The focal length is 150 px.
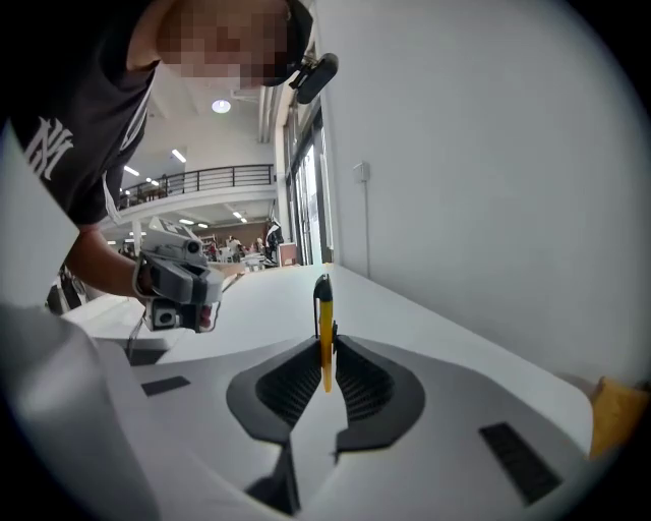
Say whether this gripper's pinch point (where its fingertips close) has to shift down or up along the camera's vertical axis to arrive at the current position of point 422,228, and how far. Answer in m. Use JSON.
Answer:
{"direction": "up", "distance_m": 0.158}

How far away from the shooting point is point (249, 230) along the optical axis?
5.77 m

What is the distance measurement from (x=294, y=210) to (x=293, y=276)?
322.7 centimetres

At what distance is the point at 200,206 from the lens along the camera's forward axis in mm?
4651

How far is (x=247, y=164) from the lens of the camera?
4945 millimetres

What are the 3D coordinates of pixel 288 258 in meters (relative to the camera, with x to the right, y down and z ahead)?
(-0.989, -0.007, 3.985)

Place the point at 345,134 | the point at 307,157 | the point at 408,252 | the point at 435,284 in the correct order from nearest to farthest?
the point at 435,284, the point at 408,252, the point at 345,134, the point at 307,157

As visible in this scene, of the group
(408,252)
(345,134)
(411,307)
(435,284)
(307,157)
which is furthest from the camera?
(307,157)

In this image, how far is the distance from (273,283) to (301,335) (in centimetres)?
46.0

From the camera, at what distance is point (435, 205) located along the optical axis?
40.2 centimetres

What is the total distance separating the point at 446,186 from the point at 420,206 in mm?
110

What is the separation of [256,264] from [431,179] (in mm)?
4276

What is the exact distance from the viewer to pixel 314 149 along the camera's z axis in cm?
193.6

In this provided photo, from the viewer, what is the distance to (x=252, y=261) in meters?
4.00

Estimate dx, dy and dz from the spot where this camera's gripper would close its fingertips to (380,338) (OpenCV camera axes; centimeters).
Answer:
(11.6, 10.4, 16.7)

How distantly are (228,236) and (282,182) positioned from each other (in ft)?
10.54

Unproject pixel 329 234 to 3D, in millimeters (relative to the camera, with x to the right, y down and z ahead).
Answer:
(48, -352, 2156)

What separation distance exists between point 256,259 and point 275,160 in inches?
127.58

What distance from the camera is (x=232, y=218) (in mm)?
5709

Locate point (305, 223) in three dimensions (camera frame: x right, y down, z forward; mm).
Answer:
(-400, -717, 2990)

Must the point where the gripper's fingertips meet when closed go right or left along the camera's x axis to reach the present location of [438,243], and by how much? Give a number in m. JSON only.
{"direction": "right", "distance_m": 0.359}

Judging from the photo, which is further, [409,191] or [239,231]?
[239,231]

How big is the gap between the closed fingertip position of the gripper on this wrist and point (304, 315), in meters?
0.31

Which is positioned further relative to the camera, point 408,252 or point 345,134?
point 345,134

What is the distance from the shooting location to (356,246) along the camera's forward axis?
2.866 ft

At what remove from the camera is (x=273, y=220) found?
14.407ft

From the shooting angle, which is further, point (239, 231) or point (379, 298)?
point (239, 231)
